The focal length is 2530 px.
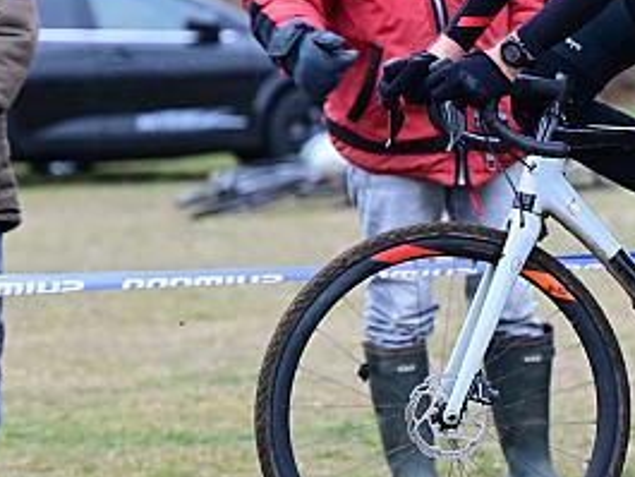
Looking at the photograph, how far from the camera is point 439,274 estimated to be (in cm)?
571

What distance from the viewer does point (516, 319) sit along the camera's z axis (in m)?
5.72

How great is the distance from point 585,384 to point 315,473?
0.93 metres

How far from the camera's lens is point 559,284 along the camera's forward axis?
18.4ft

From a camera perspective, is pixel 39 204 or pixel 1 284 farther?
pixel 39 204

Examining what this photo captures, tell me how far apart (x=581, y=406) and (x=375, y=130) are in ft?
3.64

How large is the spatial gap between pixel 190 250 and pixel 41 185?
7137 millimetres

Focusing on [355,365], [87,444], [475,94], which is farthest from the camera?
[87,444]

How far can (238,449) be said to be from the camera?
831 cm

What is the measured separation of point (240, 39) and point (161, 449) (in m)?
14.2

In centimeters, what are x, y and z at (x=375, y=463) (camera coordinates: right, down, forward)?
(17, 65, 735)

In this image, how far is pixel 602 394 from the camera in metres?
5.62

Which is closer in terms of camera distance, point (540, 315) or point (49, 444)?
point (540, 315)

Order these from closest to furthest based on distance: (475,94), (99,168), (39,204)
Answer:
(475,94) < (39,204) < (99,168)

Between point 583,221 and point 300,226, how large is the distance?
11282 millimetres

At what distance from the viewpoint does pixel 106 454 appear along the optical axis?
8.35 metres

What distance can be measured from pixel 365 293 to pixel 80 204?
1434 cm

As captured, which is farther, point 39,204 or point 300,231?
point 39,204

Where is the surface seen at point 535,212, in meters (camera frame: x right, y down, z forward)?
(0.48, -0.06, 5.57)

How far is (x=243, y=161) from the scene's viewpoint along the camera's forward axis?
22.7 meters

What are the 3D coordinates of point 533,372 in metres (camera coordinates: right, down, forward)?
(0.51, 0.32, 6.01)

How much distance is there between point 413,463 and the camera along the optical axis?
20.0 feet

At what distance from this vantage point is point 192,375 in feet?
33.7
